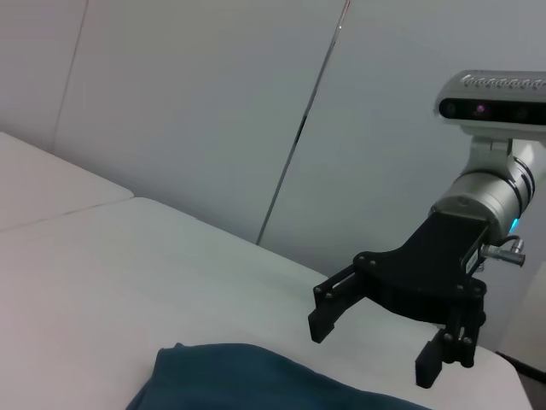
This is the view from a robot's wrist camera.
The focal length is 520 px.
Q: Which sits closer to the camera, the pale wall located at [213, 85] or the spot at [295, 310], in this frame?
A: The spot at [295, 310].
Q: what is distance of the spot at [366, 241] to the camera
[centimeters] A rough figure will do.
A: Roughly 78 cm.
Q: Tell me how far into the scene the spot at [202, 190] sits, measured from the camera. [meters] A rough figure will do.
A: Roughly 0.83 m.
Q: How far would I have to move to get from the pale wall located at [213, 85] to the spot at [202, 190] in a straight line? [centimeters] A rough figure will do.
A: Roughly 17 cm.
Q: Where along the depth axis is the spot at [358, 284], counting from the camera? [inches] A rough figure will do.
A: Roughly 14 in.
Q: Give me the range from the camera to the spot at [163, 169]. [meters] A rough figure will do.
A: Roughly 0.85 m.
